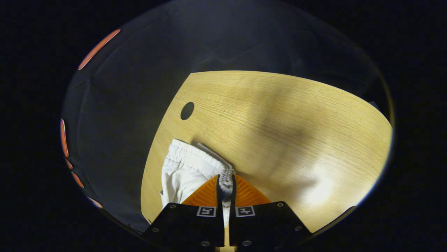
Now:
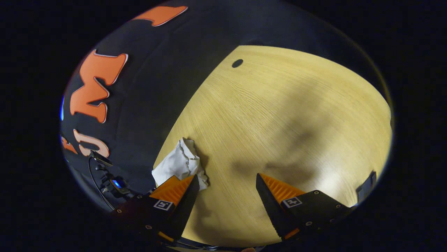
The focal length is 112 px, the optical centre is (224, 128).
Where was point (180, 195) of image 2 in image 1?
on the gripper
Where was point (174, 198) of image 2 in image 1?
on the gripper
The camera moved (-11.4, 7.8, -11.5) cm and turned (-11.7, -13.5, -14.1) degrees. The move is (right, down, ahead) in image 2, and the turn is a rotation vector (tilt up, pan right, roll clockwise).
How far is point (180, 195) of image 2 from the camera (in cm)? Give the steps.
In image 1: it moves with the camera, so can't triangulate
Depth by eye ≈ 8.7 cm
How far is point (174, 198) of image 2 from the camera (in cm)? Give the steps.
In image 1: it moves with the camera, so can't triangulate
Depth by eye ≈ 7.9 cm
